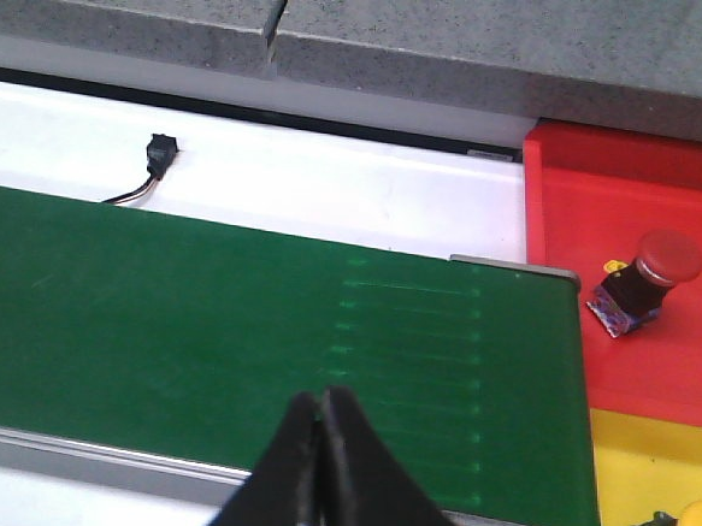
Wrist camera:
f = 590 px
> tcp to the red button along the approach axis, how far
Approx. 0.246m
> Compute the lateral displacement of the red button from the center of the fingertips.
0.210m right
